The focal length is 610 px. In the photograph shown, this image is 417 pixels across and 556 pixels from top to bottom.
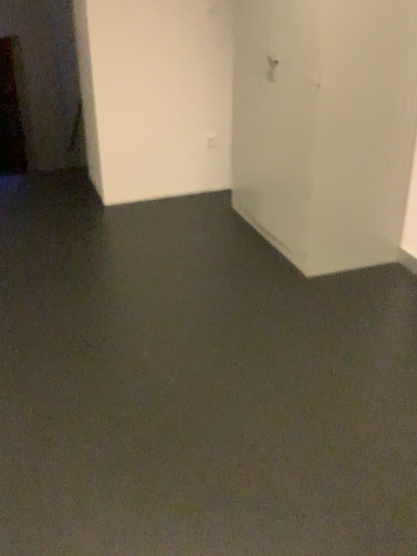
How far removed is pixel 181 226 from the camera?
3552 millimetres

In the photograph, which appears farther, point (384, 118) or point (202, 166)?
point (202, 166)

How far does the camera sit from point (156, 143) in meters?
3.84

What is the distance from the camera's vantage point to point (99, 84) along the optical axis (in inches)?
139

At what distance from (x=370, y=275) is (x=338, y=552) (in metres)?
1.64

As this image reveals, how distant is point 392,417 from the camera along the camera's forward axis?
211 centimetres

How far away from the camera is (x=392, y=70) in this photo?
2.66m

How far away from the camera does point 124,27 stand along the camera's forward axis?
346cm

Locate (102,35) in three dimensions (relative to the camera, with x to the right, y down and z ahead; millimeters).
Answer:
(-605, -1378, 3427)

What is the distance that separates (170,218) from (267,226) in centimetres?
65

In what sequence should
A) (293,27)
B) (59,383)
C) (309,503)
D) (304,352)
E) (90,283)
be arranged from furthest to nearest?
(90,283), (293,27), (304,352), (59,383), (309,503)

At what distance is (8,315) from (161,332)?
697 millimetres

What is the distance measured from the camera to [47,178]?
14.5 feet

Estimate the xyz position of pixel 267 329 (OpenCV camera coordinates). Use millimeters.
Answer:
(246, 215, 2595)

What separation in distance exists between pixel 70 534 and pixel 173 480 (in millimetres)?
332

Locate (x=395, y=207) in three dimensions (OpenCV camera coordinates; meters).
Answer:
(0.91, -0.34, 3.00)

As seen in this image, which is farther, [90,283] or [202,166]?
[202,166]

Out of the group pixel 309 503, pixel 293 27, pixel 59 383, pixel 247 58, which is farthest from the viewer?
pixel 247 58

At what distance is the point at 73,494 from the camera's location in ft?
5.91

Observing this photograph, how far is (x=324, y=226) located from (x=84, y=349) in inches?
49.3

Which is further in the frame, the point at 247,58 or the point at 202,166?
the point at 202,166

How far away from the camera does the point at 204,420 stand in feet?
6.86

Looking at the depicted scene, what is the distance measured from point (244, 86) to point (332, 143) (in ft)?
2.78
